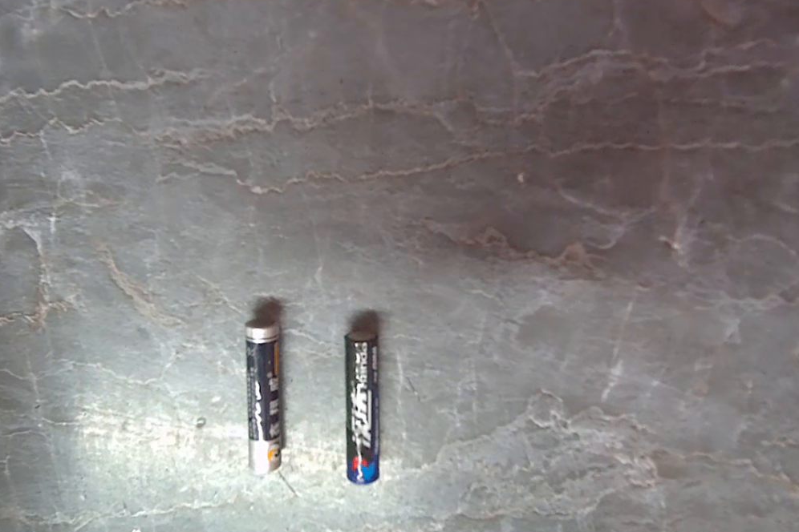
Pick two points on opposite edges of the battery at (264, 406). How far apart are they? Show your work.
True span ≈ 4.3 cm
Edge pixels: (262, 322), (266, 473)
Span in the image = √((266 − 262)² + (473 − 322)²) = 151 px
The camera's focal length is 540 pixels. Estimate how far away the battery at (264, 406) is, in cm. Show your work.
Depth = focal length × true span / span in the image = 540 × 4.3 / 151 = 15.4 cm
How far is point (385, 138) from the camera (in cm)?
14.8
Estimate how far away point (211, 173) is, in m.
0.151
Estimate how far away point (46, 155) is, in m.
0.152
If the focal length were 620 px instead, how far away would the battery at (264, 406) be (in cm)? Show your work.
Depth = focal length × true span / span in the image = 620 × 4.3 / 151 = 17.7 cm
